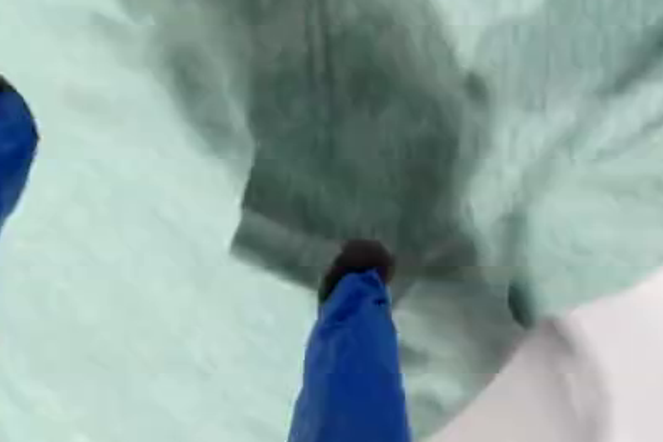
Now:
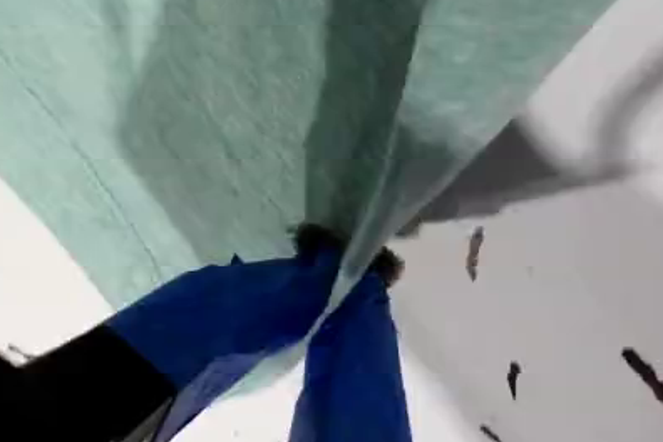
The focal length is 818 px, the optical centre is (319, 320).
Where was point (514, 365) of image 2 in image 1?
out of view
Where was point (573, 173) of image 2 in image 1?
hidden
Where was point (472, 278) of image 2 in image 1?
out of view
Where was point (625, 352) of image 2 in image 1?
out of view
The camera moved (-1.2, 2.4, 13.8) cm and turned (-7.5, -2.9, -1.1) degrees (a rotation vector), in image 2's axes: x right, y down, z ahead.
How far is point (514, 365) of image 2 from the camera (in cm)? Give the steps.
Same point in image 1: out of view, so can't triangulate
Estimated depth ≈ 16.7 cm
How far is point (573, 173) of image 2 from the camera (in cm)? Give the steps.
Same point in image 1: hidden, so can't triangulate
Estimated depth ≈ 13.7 cm
